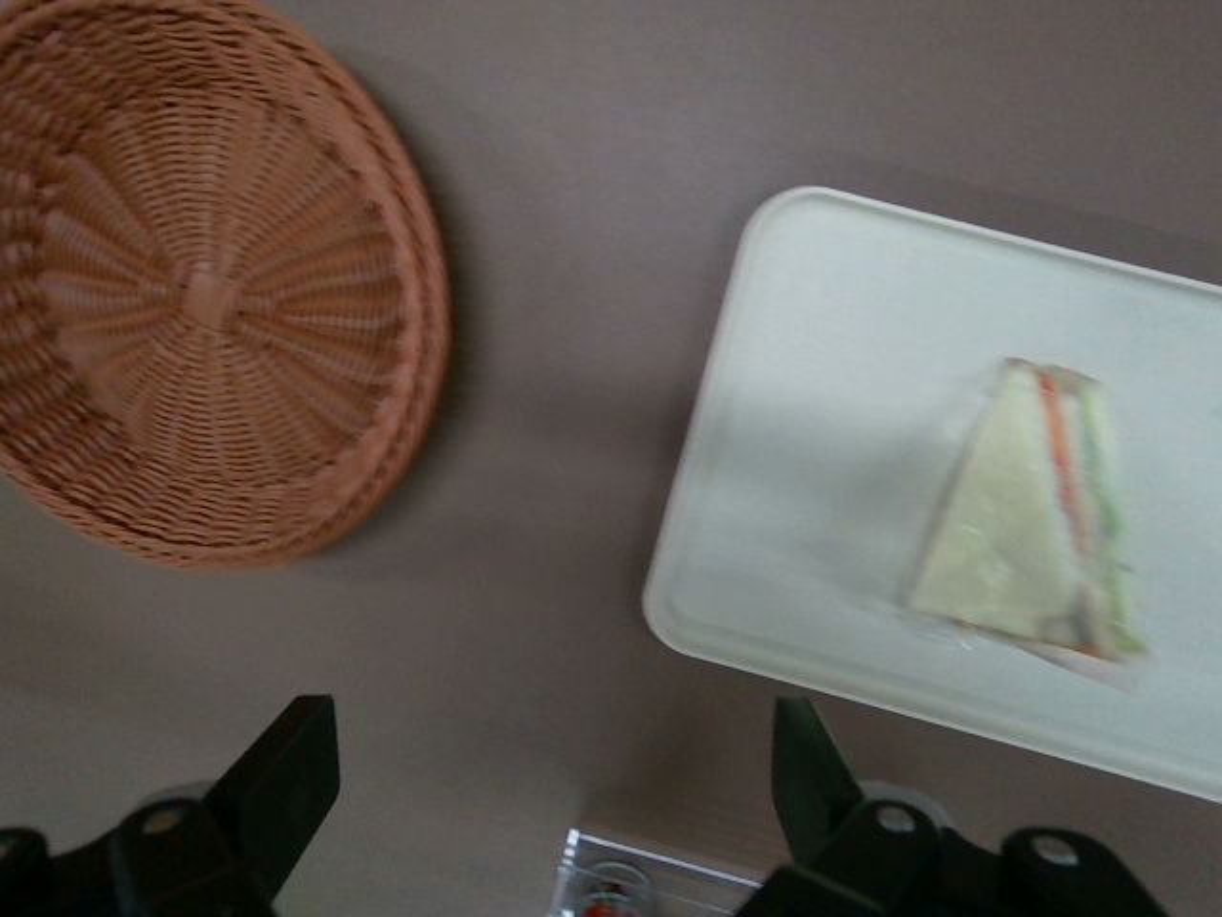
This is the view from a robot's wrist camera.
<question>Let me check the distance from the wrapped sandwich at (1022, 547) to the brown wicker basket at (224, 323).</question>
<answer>~0.465 m.</answer>
